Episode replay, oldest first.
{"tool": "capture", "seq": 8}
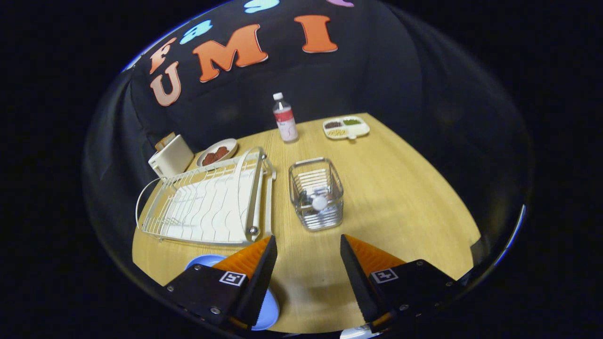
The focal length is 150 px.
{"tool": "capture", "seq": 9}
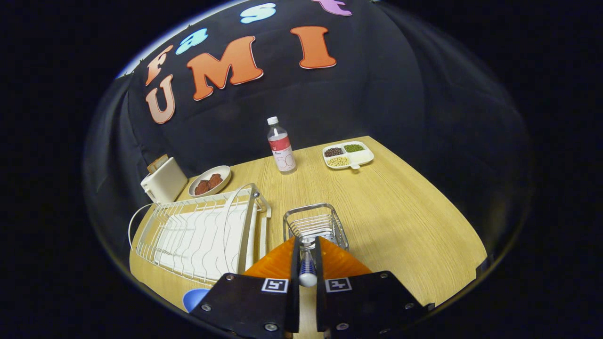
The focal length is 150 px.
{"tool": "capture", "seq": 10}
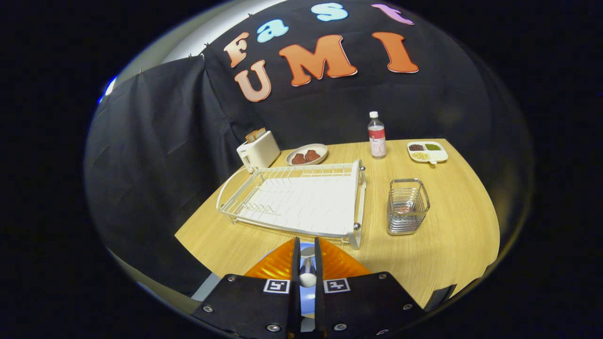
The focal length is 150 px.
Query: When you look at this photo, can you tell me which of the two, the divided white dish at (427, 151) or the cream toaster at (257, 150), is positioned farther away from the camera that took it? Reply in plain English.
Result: the cream toaster
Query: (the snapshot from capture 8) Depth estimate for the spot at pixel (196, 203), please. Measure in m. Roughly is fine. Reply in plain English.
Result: 0.34 metres or so.
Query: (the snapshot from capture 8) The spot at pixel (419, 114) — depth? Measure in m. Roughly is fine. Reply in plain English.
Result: 0.59 metres.
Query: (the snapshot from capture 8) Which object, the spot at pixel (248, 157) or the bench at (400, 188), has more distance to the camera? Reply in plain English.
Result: The spot at pixel (248, 157) is deeper.
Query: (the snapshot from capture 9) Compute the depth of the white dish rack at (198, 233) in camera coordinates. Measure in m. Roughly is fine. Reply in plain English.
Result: Somewhere near 0.28 metres.
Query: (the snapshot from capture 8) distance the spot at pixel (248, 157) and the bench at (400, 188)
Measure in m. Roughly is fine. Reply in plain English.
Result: Around 0.34 metres, point to point.
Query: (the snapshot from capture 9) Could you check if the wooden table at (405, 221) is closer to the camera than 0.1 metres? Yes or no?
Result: no
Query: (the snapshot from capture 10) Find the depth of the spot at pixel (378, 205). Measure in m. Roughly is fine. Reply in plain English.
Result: Somewhere near 0.33 metres.
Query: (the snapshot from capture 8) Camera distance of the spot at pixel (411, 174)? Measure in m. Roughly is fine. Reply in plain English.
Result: It's 0.29 metres away.
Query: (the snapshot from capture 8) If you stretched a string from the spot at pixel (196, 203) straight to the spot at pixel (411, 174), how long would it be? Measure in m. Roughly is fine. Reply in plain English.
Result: They're about 0.54 metres apart.
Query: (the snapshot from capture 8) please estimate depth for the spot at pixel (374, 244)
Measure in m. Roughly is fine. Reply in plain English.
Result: It's about 0.20 metres away.
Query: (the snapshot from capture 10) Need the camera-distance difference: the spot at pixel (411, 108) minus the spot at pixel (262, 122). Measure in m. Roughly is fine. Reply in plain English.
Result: Looks like -0.38 metres.
